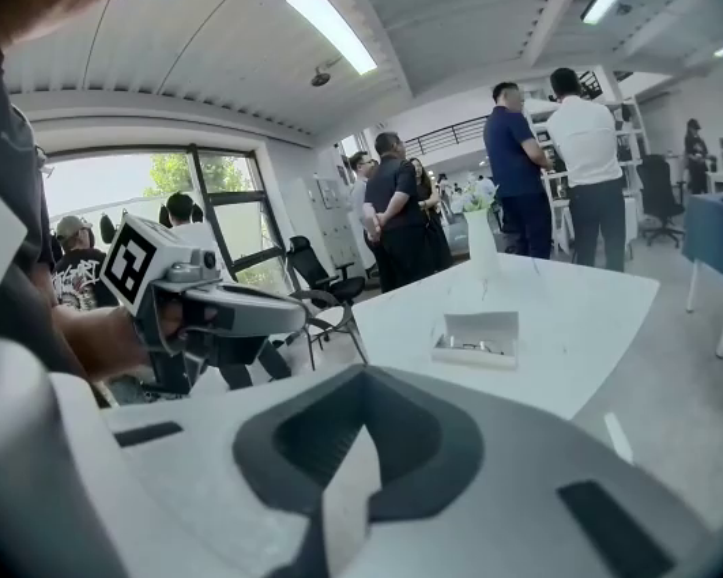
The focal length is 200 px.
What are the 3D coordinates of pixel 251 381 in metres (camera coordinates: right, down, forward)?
(-0.855, 0.733, 1.455)

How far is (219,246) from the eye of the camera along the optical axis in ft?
6.767

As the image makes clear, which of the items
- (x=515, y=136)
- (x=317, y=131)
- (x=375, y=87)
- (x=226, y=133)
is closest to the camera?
(x=515, y=136)

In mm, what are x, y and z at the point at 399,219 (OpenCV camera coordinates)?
(272, -495, 1395)

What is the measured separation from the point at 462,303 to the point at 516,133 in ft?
4.342

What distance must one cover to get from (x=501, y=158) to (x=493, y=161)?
0.266ft

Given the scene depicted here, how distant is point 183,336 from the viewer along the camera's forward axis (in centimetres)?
15.1

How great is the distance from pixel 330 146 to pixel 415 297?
150.21 inches

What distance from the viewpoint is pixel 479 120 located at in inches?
197.59

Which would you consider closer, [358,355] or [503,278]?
[503,278]

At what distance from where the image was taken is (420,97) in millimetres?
2330

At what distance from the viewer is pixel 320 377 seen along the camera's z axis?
99mm

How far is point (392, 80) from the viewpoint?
81.54 inches

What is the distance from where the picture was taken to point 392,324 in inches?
23.82

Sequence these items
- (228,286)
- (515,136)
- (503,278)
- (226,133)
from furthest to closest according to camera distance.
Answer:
(226,133), (515,136), (503,278), (228,286)

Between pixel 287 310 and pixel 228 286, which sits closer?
pixel 287 310

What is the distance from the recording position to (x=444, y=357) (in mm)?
396

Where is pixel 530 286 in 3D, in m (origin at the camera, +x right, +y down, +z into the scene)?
(0.488, 0.003, 0.494)

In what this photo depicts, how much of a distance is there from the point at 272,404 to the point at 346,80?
3299mm

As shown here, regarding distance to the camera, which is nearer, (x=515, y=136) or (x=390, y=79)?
(x=515, y=136)

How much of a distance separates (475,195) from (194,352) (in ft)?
2.391

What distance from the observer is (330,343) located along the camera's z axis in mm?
2169

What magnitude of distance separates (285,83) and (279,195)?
1.456 m
